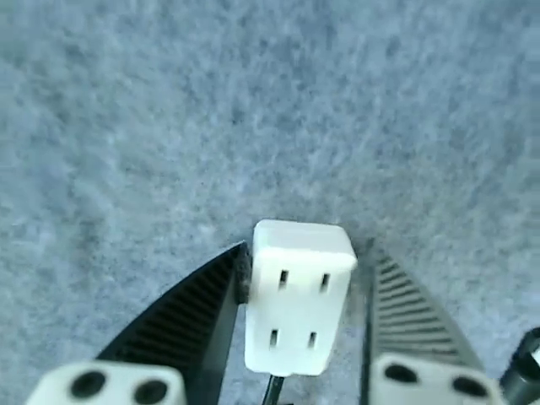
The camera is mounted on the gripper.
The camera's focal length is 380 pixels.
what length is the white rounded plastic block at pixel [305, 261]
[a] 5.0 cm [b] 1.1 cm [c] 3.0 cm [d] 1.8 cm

a

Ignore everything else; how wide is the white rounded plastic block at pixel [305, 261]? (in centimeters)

2.8 cm

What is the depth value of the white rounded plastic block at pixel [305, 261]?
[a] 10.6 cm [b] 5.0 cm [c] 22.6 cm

a

